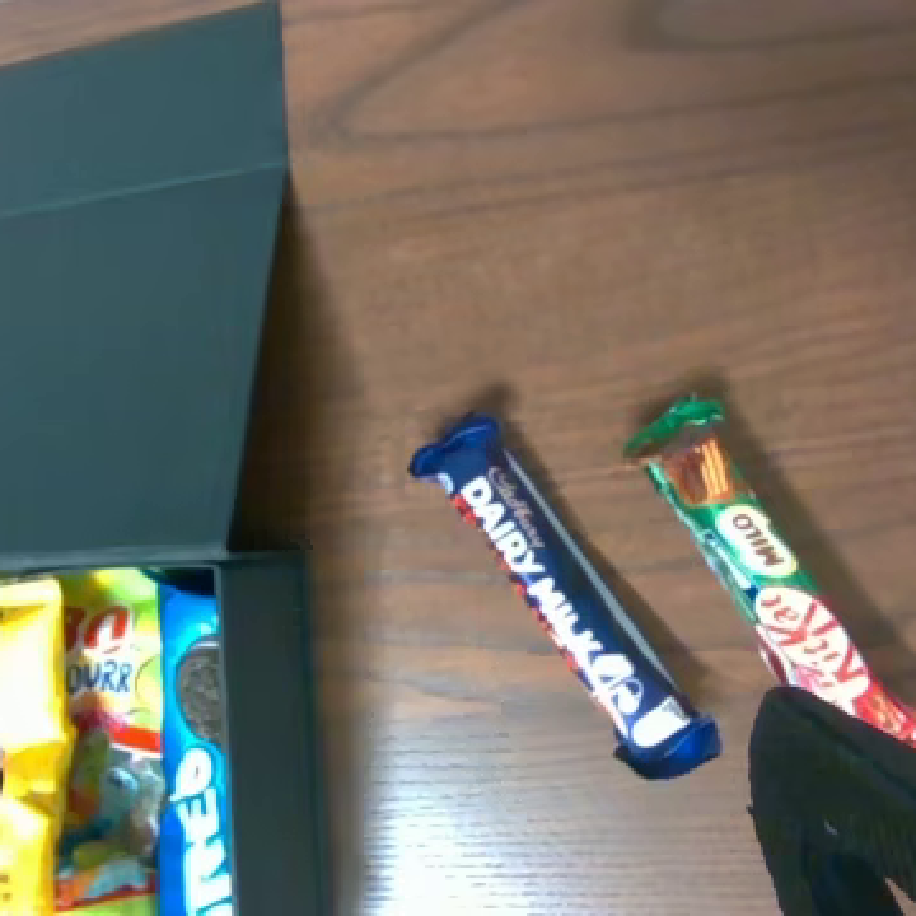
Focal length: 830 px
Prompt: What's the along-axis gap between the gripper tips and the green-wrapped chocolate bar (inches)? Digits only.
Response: 5.6

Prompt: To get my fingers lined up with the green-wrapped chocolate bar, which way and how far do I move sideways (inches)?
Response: right 5.7

